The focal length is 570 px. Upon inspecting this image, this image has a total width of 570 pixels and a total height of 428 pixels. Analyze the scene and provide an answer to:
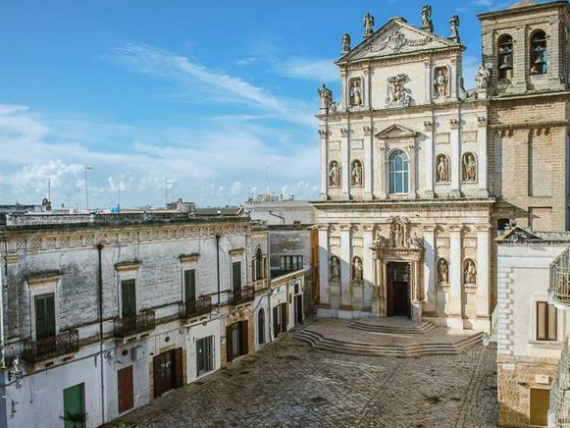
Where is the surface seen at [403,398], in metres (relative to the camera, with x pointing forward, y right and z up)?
(22.29, 4.70, -7.29)

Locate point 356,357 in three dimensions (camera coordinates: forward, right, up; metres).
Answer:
(28.29, 3.58, -7.18)

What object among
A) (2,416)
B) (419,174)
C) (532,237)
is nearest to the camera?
(2,416)

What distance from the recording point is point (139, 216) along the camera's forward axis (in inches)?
957

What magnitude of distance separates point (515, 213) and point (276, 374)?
15.7 m

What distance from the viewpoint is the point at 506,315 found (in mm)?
18480

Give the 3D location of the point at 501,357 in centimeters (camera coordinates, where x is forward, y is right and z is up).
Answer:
(1875, 728, -483)

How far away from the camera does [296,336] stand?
107ft

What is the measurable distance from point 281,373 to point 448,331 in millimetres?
10670

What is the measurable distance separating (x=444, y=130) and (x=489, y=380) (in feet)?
48.2

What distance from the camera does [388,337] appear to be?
30.5 m

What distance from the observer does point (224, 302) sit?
27.3 meters

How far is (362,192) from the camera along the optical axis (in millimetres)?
35036

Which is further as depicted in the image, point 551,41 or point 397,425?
point 551,41

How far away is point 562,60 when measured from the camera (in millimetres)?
29903

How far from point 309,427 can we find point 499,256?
343 inches

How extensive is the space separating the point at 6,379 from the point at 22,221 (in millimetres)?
6250

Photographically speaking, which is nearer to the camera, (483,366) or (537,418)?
(537,418)

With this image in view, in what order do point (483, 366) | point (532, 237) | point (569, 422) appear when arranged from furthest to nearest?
point (483, 366) > point (532, 237) > point (569, 422)

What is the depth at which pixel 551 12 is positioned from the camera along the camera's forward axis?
97.9ft

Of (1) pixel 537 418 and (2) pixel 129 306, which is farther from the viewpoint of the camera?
(2) pixel 129 306

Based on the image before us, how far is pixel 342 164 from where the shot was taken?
116 ft

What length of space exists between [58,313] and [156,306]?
15.2ft
